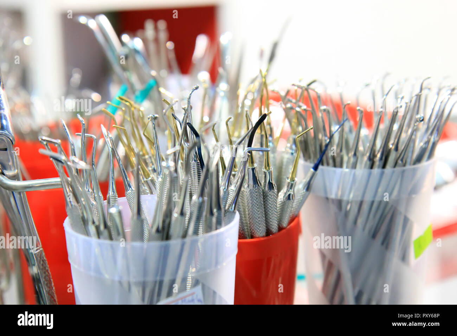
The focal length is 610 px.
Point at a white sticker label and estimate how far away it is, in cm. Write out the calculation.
Pixel: (186, 297)
Opposite edges: (157, 304), (202, 294)
Size in the image = √((202 - 157)² + (304 - 294)²) = 46 px
Actual size ≈ 2.1 cm
Distance from the camera = focal length × actual size / size in the image = 610 × 2.1 / 46 = 27.8 cm
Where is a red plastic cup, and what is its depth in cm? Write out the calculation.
Pixel: (267, 268)
Opposite edges: (249, 304), (297, 218)
Size in the image = √((297 - 249)² + (304 - 218)²) = 98 px
Actual size ≈ 5.1 cm
Distance from the camera = focal length × actual size / size in the image = 610 × 5.1 / 98 = 31.7 cm
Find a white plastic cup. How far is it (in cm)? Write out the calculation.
Pixel: (154, 266)
Opposite edges: (71, 266), (235, 265)
Size in the image = √((235 - 71)² + (266 - 265)²) = 164 px
Actual size ≈ 7.1 cm
Distance from the camera = focal length × actual size / size in the image = 610 × 7.1 / 164 = 26.4 cm
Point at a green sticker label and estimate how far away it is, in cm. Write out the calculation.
Pixel: (423, 241)
Opposite edges: (414, 257), (431, 224)
Size in the image = √((431 - 414)² + (257 - 224)²) = 37 px
Actual size ≈ 2.2 cm
Distance from the camera = focal length × actual size / size in the image = 610 × 2.2 / 37 = 36.3 cm
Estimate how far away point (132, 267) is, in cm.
26.2
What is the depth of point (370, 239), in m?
0.342
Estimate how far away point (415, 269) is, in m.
0.356
